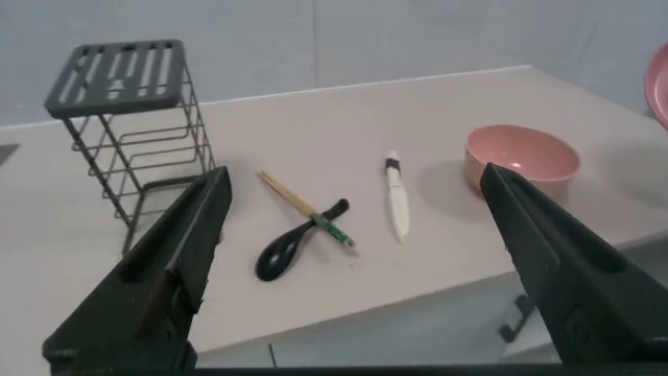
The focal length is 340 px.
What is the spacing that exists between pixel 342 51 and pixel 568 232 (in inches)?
30.45

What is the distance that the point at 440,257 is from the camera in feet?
1.357

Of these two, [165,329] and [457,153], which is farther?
[457,153]

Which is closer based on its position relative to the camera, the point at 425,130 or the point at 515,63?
the point at 425,130

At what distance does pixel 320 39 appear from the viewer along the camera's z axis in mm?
756

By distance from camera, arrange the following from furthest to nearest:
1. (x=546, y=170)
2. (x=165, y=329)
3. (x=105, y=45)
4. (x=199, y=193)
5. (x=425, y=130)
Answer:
(x=425, y=130) → (x=546, y=170) → (x=105, y=45) → (x=199, y=193) → (x=165, y=329)

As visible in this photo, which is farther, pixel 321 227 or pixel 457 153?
pixel 457 153

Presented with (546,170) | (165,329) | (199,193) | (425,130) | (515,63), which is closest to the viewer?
(165,329)

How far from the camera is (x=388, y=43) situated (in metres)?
0.808

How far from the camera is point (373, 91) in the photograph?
2.705 ft

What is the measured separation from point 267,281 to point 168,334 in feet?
1.026

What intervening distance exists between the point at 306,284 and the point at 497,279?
222 millimetres

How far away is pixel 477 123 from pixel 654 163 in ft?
1.037

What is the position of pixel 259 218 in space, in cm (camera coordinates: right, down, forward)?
(-10.0, 3.6, 46.4)

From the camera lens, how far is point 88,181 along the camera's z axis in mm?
535

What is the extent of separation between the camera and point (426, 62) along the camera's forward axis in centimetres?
87.0

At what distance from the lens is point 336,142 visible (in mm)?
640

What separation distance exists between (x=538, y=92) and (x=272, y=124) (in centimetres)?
65.8

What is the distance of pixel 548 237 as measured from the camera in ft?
0.297

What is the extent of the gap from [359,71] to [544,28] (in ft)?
1.776

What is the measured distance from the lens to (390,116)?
0.731 m

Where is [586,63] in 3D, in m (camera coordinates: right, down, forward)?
(0.784, -0.399, 1.039)

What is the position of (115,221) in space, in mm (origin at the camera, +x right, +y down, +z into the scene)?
(-297, 41, 461)
